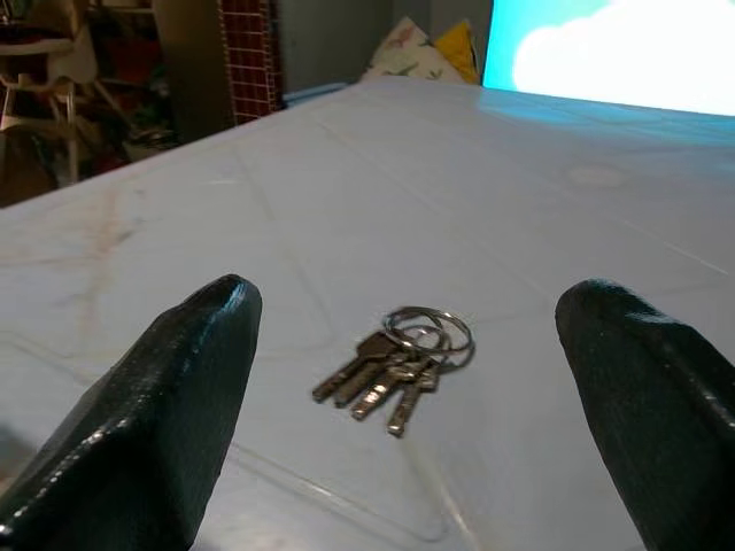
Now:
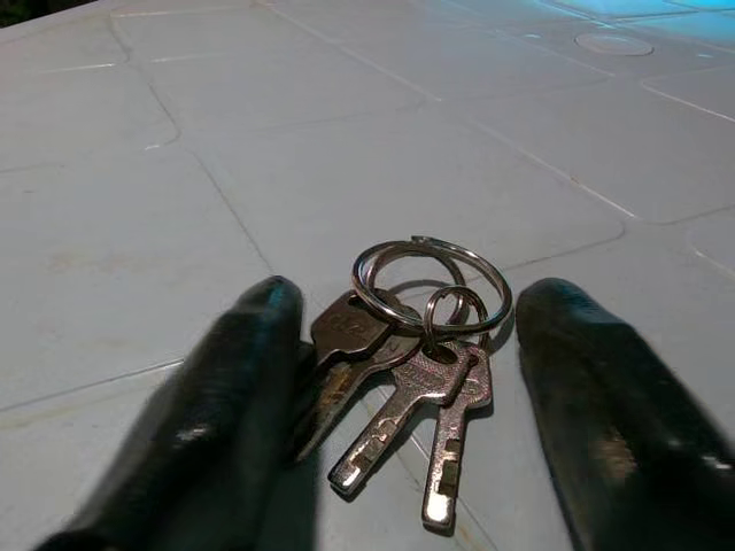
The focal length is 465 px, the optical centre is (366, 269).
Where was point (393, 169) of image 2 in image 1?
[409, 260]
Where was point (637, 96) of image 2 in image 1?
[596, 220]
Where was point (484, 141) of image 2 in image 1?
[472, 246]
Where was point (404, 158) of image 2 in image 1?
[417, 254]
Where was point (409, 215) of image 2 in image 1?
[412, 288]
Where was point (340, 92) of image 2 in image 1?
[385, 208]
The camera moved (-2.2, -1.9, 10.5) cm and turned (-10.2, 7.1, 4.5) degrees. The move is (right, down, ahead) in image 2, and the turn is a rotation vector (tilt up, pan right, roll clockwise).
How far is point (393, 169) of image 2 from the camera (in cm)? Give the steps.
In image 1: (409, 260)
Lens distortion: small
Corrected for the turn = (409, 260) rotated by (10.2, -7.1, -4.5) degrees = (347, 175)
Parallax in x = 347 - 393 = -46 px
Pixels from centre = 347 - 366 = -19 px
Depth = (focal length * move right - pixels from centre * move ahead) / parallax = (465 * (-2.2) - (-19) * 10.5) / (-46) = (-1023 - (-199.5)) / (-46) = -823.5 / (-46) = 17.9 cm
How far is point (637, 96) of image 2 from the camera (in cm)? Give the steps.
In image 1: (596, 220)
Lens distortion: small
Corrected for the turn = (596, 220) rotated by (10.2, -7.1, -4.5) degrees = (528, 123)
Parallax in x = 528 - 637 = -109 px
Pixels from centre = 528 - 366 = 162 px
Depth = (focal length * move right - pixels from centre * move ahead) / parallax = (465 * (-2.2) - 162 * 10.5) / (-109) = (-1023 - 1701) / (-109) = -2724 / (-109) = 25.0 cm
